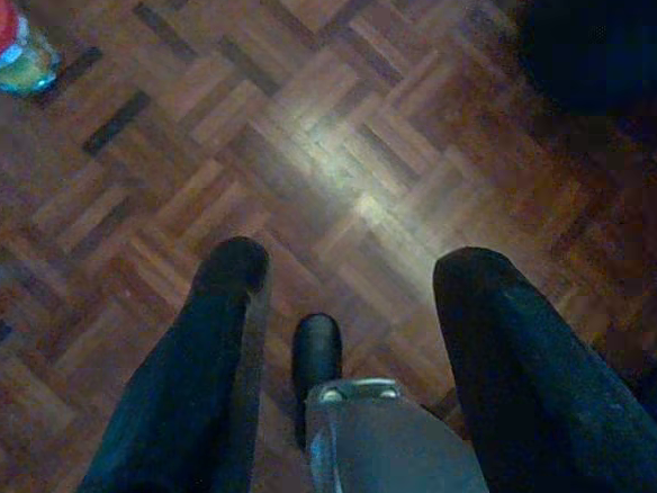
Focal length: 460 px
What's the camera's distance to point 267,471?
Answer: about 0.654m
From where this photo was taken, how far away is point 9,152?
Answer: about 0.660m
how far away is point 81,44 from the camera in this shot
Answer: about 0.676m
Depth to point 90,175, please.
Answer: about 0.667m
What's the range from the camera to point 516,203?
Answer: about 0.711m
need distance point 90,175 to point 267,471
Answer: about 0.499m
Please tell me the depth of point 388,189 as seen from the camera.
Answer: about 0.696m
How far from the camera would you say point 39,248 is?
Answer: about 0.656m
